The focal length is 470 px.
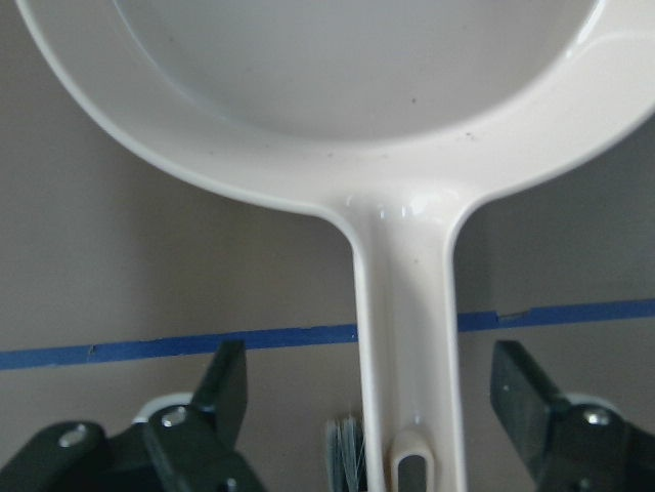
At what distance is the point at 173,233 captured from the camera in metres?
0.206

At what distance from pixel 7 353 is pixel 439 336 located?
19.3cm

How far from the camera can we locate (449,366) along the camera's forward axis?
0.572 feet

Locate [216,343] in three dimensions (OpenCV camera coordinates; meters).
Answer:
(-0.053, 0.046, 0.219)

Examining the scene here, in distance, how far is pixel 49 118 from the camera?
0.628 feet

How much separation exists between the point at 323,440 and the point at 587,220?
16.3cm

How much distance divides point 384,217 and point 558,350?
0.405ft

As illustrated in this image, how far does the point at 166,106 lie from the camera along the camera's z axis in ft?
0.595

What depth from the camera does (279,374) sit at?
0.736 ft

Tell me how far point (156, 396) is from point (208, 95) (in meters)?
0.139

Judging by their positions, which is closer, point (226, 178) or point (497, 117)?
point (226, 178)

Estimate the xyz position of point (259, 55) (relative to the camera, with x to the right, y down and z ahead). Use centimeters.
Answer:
(-2.9, -7.5, 18.8)

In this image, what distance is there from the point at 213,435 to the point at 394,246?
0.097 m

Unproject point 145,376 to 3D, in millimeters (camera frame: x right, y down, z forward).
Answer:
(-87, 62, 221)

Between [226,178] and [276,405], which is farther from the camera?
[276,405]

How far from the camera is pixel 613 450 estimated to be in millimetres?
93

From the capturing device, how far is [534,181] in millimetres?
174

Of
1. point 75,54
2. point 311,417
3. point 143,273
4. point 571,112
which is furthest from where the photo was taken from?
point 311,417

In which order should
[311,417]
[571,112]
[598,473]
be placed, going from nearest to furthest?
1. [598,473]
2. [571,112]
3. [311,417]

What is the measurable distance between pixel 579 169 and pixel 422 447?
0.137 m

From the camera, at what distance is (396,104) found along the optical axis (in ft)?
0.644

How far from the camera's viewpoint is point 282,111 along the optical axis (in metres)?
0.194
